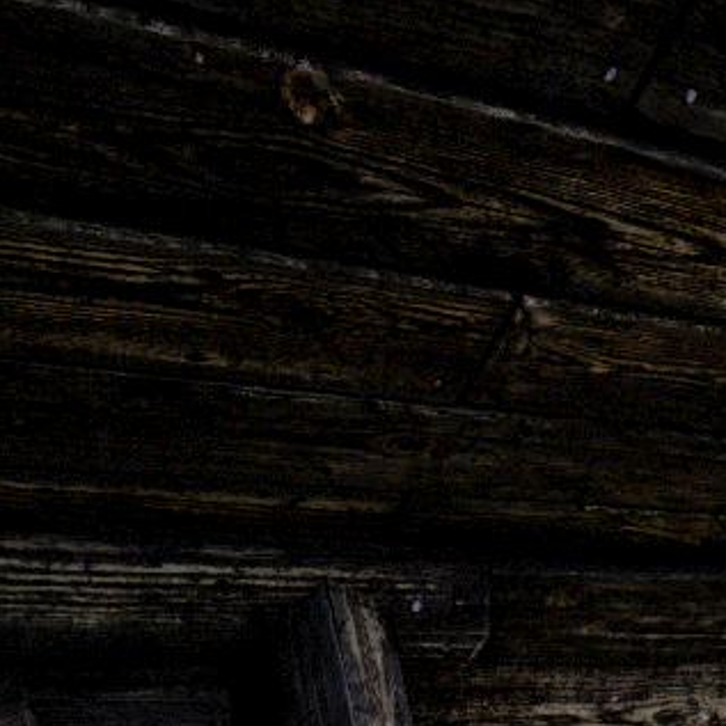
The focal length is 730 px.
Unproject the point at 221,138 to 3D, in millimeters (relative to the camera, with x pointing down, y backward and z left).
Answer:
(-309, -1094, 206)

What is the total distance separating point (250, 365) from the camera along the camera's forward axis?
1386 millimetres

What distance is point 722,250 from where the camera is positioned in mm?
1415

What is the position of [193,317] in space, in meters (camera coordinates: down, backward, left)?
(-0.07, -1.29, 0.30)

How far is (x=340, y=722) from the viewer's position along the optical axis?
153 cm

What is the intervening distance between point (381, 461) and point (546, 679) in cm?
116

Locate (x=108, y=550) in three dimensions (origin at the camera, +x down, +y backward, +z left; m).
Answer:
(0.43, -1.60, 0.58)

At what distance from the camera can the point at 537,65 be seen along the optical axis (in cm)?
112

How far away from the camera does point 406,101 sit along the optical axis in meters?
1.11

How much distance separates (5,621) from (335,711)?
29.8 inches

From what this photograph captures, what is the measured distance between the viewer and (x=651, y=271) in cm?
142

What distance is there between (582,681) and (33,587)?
175cm

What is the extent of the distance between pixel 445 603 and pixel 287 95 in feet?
4.44

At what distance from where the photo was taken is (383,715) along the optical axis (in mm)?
1583

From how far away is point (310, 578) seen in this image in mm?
1772

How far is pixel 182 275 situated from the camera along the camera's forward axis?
123 centimetres

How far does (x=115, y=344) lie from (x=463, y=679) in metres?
1.55
